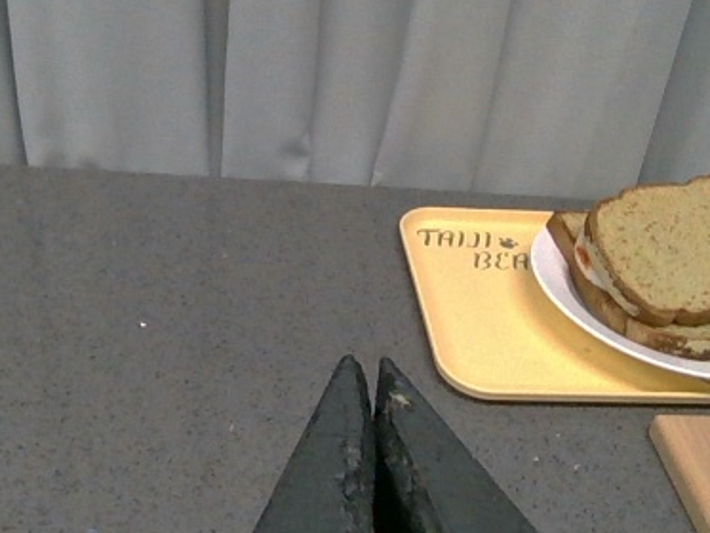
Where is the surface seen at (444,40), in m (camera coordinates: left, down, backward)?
(-0.074, -0.190, -0.642)

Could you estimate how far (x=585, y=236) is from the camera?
22.45 inches

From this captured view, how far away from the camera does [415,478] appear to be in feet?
0.250

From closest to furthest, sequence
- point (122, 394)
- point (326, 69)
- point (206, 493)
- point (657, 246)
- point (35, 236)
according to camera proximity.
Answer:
1. point (206, 493)
2. point (122, 394)
3. point (657, 246)
4. point (35, 236)
5. point (326, 69)

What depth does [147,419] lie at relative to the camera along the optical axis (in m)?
0.458

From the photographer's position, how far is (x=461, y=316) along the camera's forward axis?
1.897ft

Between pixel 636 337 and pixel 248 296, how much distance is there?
277mm

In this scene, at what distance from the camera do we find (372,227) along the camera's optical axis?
677mm

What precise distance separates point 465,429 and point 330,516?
1.412 feet

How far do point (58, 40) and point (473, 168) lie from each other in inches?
15.40

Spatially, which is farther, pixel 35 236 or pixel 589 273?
pixel 35 236

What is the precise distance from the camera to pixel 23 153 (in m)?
0.705

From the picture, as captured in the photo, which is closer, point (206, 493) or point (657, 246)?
point (206, 493)

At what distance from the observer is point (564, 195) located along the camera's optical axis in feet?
2.471

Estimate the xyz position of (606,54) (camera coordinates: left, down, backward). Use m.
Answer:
(-0.215, -0.183, -0.668)

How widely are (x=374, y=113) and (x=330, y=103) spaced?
41 mm

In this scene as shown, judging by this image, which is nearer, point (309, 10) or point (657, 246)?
point (657, 246)

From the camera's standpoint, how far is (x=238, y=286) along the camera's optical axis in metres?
0.582

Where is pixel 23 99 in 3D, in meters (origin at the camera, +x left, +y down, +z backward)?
(0.301, -0.151, -0.662)

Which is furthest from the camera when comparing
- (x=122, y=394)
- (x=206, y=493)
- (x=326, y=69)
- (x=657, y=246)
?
(x=326, y=69)

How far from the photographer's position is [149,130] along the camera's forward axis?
0.687 metres

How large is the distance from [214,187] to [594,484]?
0.417 m

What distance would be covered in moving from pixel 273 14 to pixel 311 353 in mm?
289
